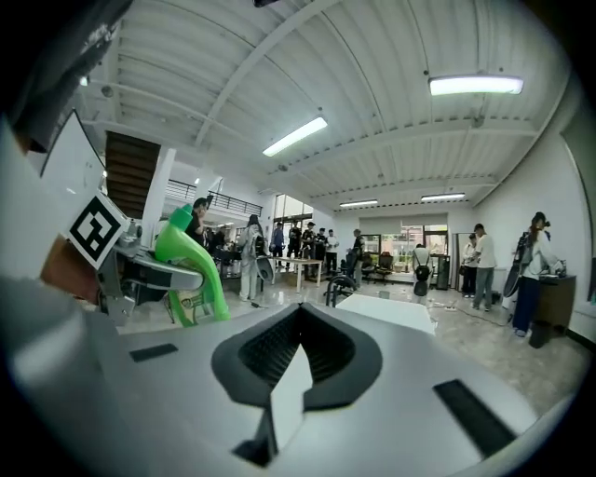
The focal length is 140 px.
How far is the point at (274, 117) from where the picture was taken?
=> 1759 mm.
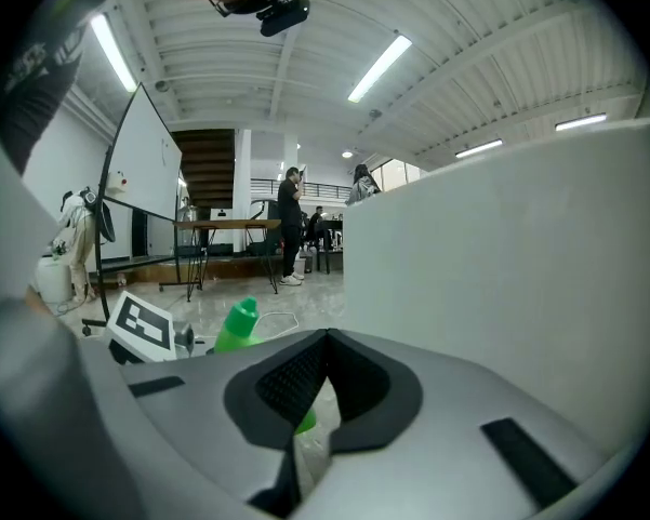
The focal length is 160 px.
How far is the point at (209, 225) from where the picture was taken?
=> 1323 mm.
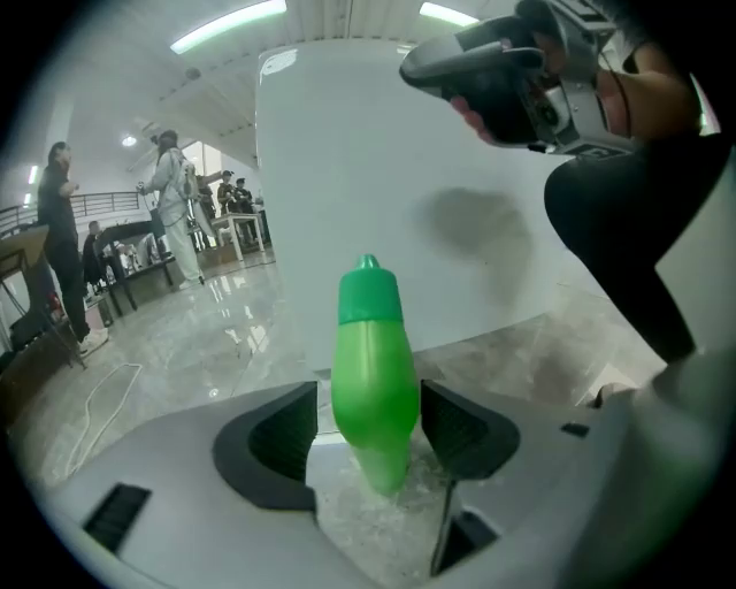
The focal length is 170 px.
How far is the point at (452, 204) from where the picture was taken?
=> 242 mm.
